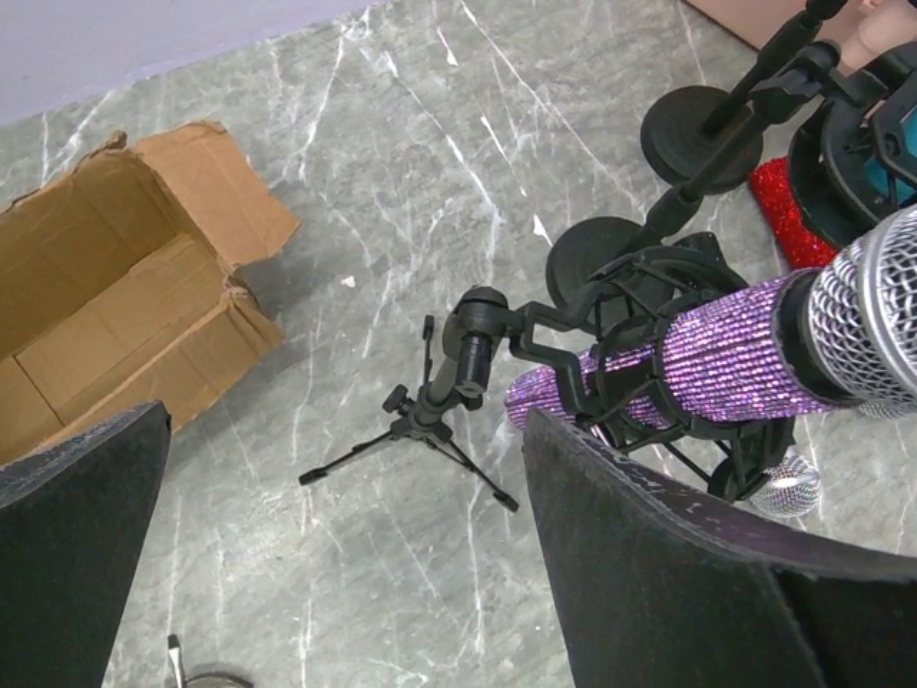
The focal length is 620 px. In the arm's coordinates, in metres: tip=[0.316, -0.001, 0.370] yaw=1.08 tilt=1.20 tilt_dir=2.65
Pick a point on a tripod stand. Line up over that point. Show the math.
Tripod stand: pixel (474, 328)
Going straight down, the gripper lands at: (364, 508)
Gap right in the picture: about 0.040 m
Gap up in the picture: about 0.040 m
Picture right, in the arm's axes = (cos(yaw), sin(yaw)) = (cos(1.08), sin(1.08)) = (0.471, 0.882)
Picture up, in the arm's axes = (-sin(yaw), cos(yaw)) = (-0.882, 0.471)
Move = gap right * picture right + gap up * picture up = 0.040 * (0.471, 0.882) + 0.040 * (-0.882, 0.471) = (-0.016, 0.054) m
Target = tip + move = (0.316, -0.001) + (-0.016, 0.054) = (0.300, 0.053) m
Distance to move = sqrt((-0.016)^2 + 0.054^2) = 0.056 m
Lined up already (within 0.02 m)? 0.056 >= 0.02, so no
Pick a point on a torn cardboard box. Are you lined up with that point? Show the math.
Torn cardboard box: pixel (82, 314)
Going straight down, the gripper lands at: (364, 508)
Gap right in the picture: about -0.243 m
Gap up in the picture: about 0.158 m
Picture right, in the arm's axes = (cos(yaw), sin(yaw)) = (cos(1.08), sin(1.08)) = (0.471, 0.882)
Picture up, in the arm's axes = (-sin(yaw), cos(yaw)) = (-0.882, 0.471)
Move = gap right * picture right + gap up * picture up = -0.243 * (0.471, 0.882) + 0.158 * (-0.882, 0.471) = (-0.254, -0.140) m
Target = tip + move = (0.316, -0.001) + (-0.254, -0.140) = (0.062, -0.141) m
Distance to move = sqrt((-0.254)^2 + (-0.140)^2) = 0.290 m
Lined up (within 0.02 m)? 0.290 >= 0.02, so no
